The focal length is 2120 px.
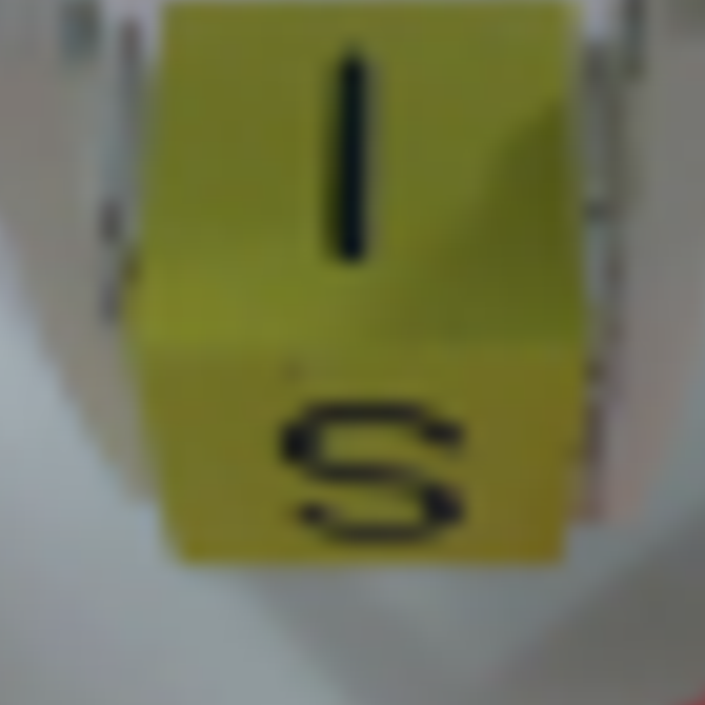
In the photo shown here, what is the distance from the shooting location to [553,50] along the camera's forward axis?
0.609 feet

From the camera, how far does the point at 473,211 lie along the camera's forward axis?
17.8cm

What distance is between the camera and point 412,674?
21.4cm

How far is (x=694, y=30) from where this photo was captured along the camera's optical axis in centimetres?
14.6

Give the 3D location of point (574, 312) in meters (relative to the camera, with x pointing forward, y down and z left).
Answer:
(0.174, -0.003, -0.018)

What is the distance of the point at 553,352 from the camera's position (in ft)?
0.567

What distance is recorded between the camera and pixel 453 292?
6.89 inches

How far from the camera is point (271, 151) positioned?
0.181 metres

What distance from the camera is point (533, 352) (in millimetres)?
173

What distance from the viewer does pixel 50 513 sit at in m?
0.233
